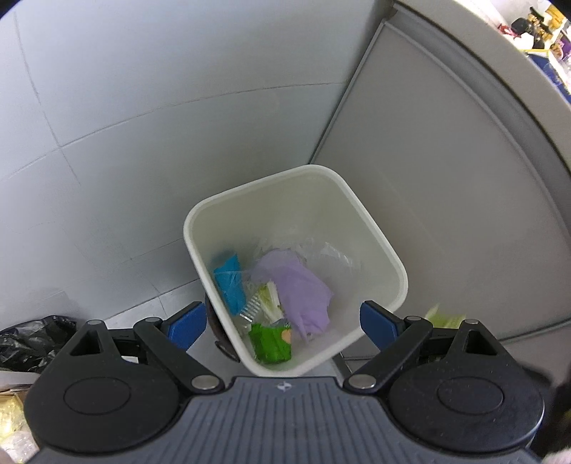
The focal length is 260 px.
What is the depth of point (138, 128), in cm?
20.1
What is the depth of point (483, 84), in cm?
14.7
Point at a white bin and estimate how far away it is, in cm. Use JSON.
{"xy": [308, 200], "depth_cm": 37.6}
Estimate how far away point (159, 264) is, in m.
0.47
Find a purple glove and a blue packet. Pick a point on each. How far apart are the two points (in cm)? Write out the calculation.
Purple glove: at (304, 297), depth ≈ 39.8 cm
Blue packet: at (228, 274), depth ≈ 38.6 cm
Difference in the image plane ≈ 11.8 cm
Depth difference = 39.8 − 38.6 = 1.2 cm
Total distance = √(difference in the image plane² + depth difference²) = √(11.8² + 1.2²) = 11.9 cm
